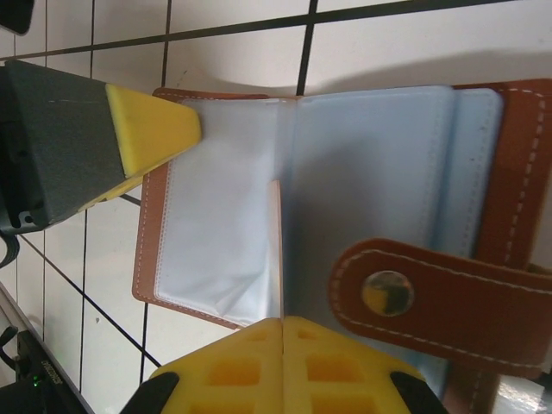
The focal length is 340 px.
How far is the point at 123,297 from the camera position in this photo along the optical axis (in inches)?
9.68

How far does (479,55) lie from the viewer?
0.317 feet

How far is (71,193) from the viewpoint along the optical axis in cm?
12.9

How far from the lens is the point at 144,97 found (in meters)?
0.13

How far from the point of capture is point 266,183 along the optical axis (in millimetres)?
136

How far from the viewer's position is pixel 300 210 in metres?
0.12

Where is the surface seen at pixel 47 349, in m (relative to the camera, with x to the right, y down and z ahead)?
(-0.252, 0.153, 0.371)

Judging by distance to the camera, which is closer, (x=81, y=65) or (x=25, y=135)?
(x=25, y=135)

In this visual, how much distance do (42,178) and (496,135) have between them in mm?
146

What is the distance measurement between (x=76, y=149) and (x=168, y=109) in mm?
38

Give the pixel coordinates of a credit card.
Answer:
(276,250)

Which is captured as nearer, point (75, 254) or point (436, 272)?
point (436, 272)

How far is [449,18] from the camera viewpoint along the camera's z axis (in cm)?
10.1

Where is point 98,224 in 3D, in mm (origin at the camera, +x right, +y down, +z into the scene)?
(-138, 11, 264)

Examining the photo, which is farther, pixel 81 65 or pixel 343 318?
pixel 81 65

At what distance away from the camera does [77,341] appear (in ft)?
1.02

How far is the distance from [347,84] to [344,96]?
0.065 feet

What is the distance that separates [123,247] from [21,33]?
0.14m
